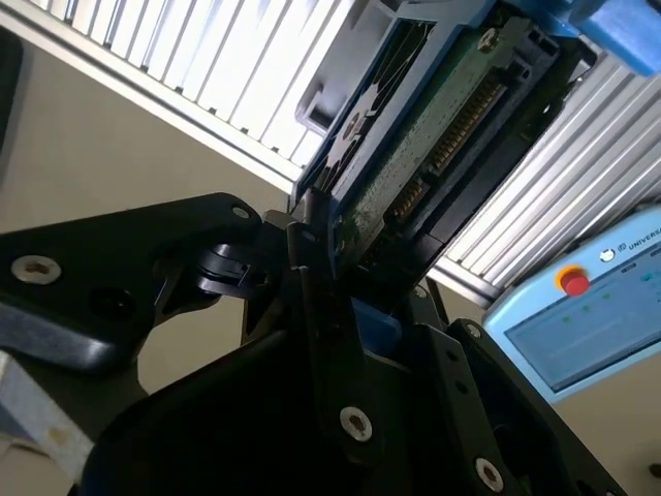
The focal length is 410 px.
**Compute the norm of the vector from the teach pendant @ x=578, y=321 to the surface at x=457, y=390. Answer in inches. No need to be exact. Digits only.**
22

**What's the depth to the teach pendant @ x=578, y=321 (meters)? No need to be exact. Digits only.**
0.54

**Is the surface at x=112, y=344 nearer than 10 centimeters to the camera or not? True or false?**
True

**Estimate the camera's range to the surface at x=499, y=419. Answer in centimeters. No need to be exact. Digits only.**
10

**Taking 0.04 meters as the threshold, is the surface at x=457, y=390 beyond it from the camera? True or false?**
True

